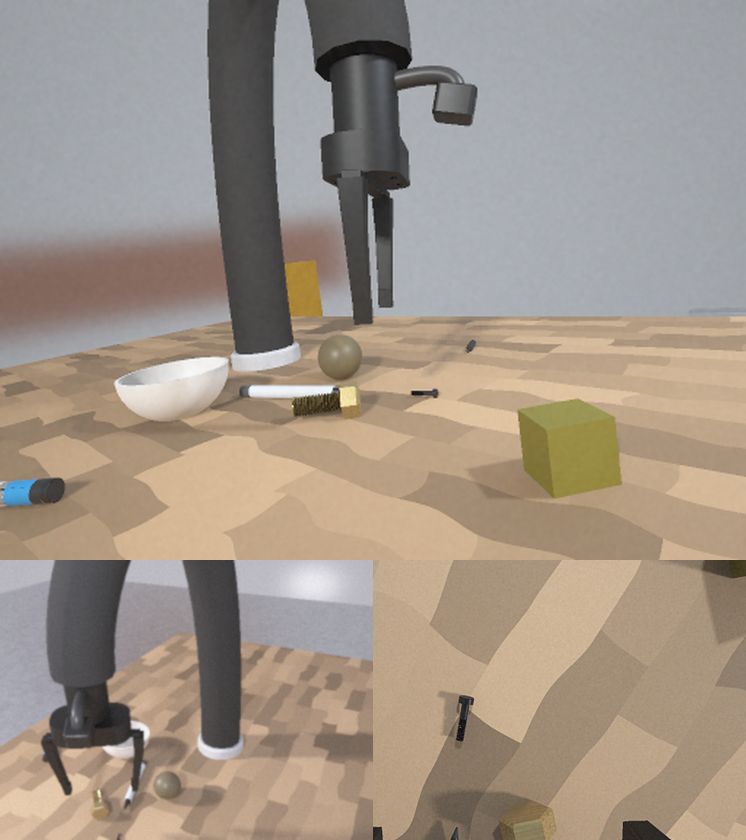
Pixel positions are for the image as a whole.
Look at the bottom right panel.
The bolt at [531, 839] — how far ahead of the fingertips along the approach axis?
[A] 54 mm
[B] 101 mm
[A]

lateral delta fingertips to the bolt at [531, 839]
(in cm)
Right by 1.5 cm

